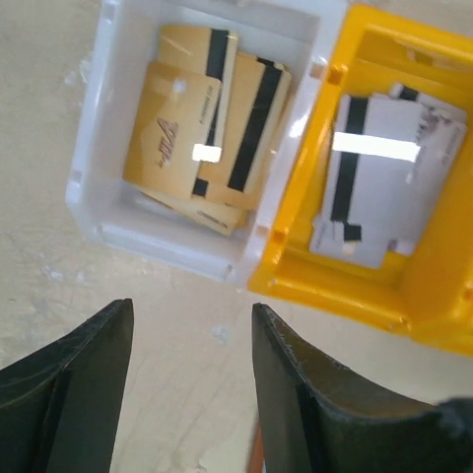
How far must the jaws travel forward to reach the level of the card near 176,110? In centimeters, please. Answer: 18.3 centimeters
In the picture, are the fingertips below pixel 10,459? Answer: no
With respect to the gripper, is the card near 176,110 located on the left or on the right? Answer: left
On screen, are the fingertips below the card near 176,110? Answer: yes
